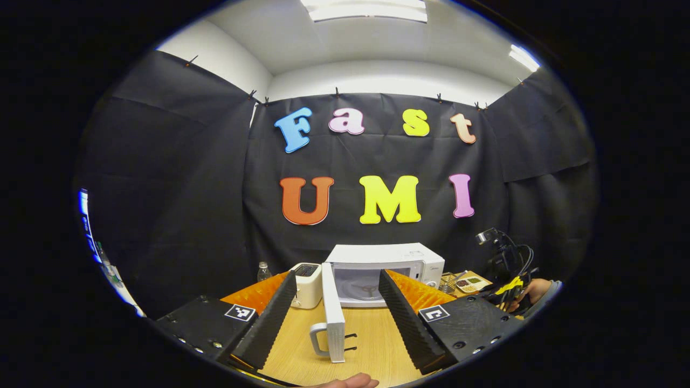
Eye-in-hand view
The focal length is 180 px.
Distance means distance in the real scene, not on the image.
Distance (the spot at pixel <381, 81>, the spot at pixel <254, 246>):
197 cm
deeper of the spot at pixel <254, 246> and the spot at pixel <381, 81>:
the spot at pixel <381, 81>
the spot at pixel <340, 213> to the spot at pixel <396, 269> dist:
48 cm
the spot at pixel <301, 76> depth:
152 cm
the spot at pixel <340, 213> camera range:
90 cm
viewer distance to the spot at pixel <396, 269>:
50 cm
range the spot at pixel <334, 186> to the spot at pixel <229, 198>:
59 cm
